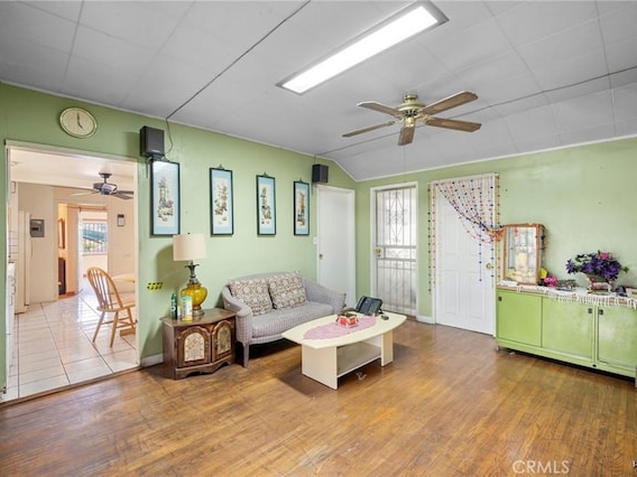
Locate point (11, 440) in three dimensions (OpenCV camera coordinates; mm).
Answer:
(-2075, 1372, 2152)

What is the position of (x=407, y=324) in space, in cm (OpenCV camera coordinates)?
(140, 134, 474)

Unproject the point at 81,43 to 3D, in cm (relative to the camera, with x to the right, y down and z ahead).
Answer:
(-159, -132, 212)

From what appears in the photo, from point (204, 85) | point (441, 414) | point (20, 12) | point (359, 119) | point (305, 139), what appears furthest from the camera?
point (305, 139)

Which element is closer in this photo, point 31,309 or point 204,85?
point 204,85

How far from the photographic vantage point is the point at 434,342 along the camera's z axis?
12.8ft

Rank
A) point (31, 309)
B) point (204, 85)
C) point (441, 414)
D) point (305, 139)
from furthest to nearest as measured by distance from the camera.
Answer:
point (31, 309)
point (305, 139)
point (204, 85)
point (441, 414)

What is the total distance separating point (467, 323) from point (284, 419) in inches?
124

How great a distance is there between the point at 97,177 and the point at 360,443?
6.78 meters

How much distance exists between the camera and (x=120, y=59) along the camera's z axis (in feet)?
7.65

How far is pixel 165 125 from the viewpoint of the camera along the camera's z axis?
137 inches

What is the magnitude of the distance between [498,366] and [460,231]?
1.93 m

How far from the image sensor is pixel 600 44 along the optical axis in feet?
6.66

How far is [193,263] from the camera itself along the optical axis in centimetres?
361

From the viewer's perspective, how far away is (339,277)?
217 inches

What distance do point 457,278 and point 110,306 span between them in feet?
15.7

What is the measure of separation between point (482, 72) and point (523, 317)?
2.60 metres

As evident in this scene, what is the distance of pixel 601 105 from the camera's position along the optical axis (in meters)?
2.85

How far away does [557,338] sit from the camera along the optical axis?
3.12 metres

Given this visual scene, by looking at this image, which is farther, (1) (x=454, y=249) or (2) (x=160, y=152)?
(1) (x=454, y=249)

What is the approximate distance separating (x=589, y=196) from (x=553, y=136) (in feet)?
2.58

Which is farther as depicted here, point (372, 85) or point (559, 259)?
point (559, 259)

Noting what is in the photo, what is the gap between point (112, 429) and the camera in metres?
2.26
